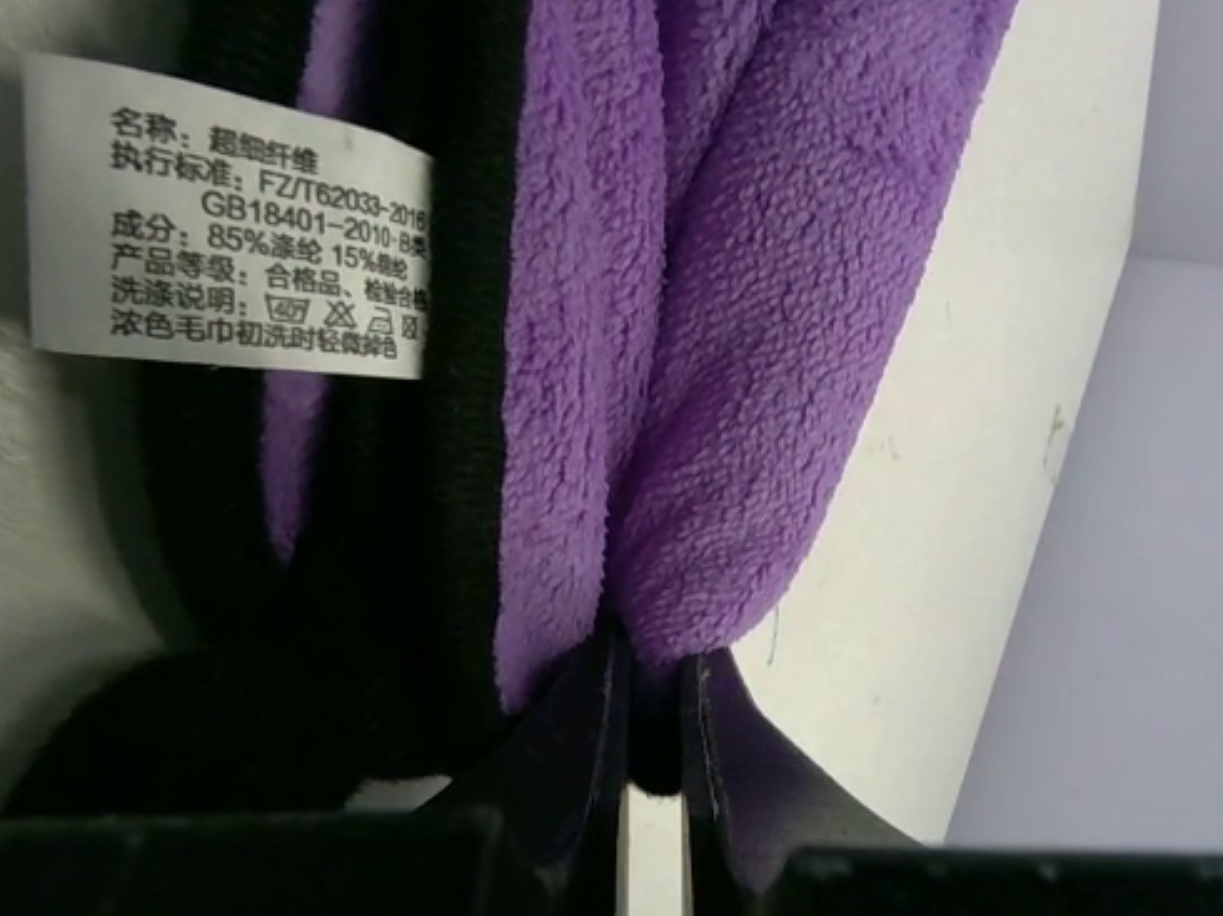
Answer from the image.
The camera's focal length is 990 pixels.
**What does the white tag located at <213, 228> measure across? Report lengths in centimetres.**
2.0 centimetres or so.

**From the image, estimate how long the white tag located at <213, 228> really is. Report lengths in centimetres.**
That's around 3.0 centimetres.

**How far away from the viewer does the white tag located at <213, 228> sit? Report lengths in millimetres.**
It's roughly 72 millimetres from the lens.

